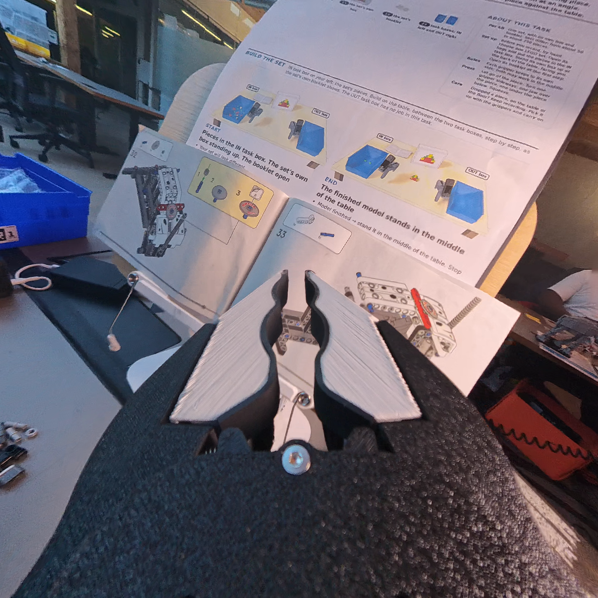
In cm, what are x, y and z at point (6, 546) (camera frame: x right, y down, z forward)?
(-22.0, 18.6, 18.9)

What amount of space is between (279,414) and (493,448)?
12.87 inches

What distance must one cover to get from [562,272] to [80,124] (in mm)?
5354

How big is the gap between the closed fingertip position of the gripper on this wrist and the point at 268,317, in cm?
6.0

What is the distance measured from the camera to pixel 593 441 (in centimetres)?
139.1

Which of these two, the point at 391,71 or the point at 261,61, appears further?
the point at 261,61

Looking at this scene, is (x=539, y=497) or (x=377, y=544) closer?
(x=377, y=544)

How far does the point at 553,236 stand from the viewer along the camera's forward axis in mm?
2636

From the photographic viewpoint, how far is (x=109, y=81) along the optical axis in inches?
178.57

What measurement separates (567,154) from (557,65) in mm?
3684

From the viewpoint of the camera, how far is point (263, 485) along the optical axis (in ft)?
0.16

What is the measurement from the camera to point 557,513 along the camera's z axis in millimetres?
207

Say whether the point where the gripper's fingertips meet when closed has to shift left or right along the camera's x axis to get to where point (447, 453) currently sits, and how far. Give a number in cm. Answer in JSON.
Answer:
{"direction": "right", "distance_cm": 3.4}

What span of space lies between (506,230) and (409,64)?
159 mm

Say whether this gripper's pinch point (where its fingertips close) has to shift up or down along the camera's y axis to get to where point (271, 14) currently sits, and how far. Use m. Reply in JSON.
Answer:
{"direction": "up", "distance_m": 0.259}

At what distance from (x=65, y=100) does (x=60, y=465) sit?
4.01 metres

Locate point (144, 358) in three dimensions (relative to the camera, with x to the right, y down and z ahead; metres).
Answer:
(-0.216, 0.083, 0.352)

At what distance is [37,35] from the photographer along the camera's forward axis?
344.5 centimetres

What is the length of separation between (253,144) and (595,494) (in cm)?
243.2

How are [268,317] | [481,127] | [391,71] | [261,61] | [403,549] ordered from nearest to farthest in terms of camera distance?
[403,549], [268,317], [481,127], [391,71], [261,61]

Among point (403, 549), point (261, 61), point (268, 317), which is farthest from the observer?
point (261, 61)

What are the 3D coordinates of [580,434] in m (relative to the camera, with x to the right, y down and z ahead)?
(1.613, 0.774, 1.438)

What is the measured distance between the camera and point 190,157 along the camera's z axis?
22.7 centimetres

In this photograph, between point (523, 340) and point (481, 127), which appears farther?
point (523, 340)

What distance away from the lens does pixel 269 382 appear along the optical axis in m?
0.07

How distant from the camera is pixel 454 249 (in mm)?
181

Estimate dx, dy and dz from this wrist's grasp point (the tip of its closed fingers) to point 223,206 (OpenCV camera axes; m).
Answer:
(-0.064, -0.063, 0.058)
